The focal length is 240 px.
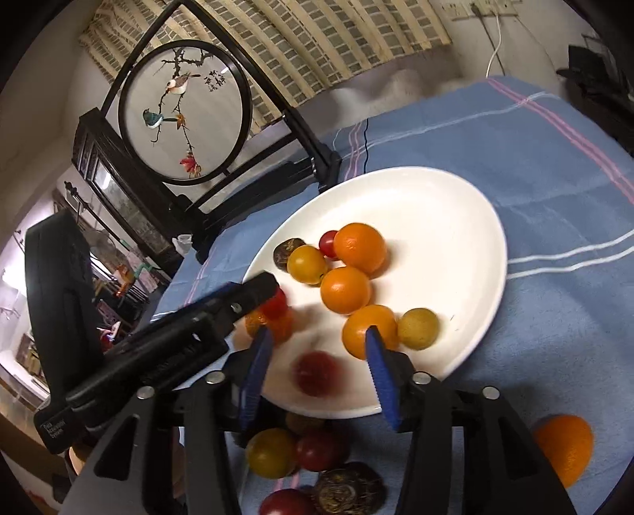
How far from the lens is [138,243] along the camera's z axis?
61.27 inches

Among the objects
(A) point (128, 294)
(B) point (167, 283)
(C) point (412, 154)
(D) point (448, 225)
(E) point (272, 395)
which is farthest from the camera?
(A) point (128, 294)

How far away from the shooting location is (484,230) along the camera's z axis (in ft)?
0.481

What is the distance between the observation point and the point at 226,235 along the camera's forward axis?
0.510 meters

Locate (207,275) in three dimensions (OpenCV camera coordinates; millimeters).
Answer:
(-217, 11, 440)

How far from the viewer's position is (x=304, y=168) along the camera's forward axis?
38.5cm

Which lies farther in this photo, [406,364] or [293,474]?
[293,474]

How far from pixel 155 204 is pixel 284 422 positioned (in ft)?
5.365

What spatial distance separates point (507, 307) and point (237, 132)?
43.5 cm

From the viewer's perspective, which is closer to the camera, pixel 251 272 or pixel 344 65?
pixel 251 272

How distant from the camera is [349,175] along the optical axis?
374 mm

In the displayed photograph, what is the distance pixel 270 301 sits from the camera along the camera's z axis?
199 millimetres

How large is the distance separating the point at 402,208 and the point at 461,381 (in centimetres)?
17.5

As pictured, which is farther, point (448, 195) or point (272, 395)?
point (448, 195)

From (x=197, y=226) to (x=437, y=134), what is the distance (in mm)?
533

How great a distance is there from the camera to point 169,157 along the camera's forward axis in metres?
0.386

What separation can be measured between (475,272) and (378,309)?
7.5 centimetres

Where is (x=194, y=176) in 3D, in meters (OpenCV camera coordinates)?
(-0.249, -0.186, 0.420)

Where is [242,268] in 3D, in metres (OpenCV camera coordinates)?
(-0.119, -0.001, 0.370)

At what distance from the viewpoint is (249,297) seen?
0.443 ft

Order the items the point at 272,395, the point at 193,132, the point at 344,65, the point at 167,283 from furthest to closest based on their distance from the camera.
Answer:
1. the point at 167,283
2. the point at 344,65
3. the point at 193,132
4. the point at 272,395

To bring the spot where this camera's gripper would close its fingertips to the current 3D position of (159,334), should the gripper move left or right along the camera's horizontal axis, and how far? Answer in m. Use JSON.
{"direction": "left", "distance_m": 0.065}

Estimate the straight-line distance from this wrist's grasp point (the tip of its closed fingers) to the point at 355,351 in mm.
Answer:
35

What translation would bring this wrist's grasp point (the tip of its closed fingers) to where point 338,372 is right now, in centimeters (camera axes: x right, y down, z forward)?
(1.3, 3.9, 3.8)

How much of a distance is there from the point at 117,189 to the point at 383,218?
5.871 feet

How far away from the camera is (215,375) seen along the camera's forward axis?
0.253ft

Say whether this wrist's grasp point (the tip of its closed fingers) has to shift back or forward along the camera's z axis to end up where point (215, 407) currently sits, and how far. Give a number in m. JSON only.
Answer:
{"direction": "back", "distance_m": 0.066}
